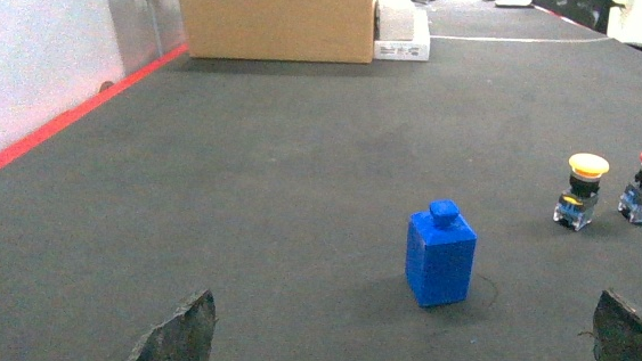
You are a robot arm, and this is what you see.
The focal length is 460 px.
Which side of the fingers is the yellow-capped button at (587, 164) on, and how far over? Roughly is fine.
23 centimetres right.
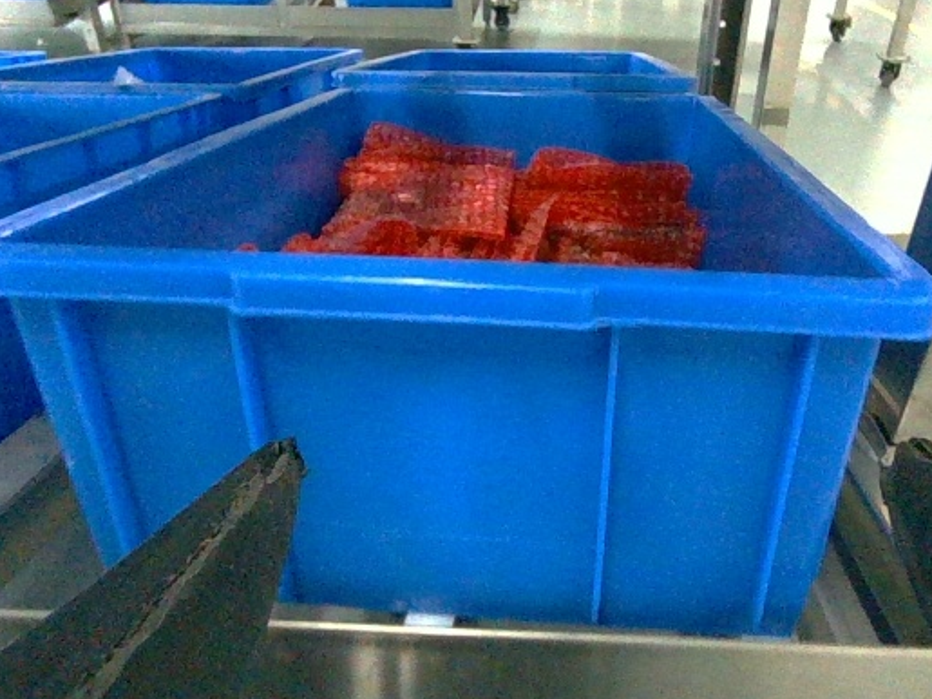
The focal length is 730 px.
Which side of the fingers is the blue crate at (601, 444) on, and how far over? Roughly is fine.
2 centimetres right.
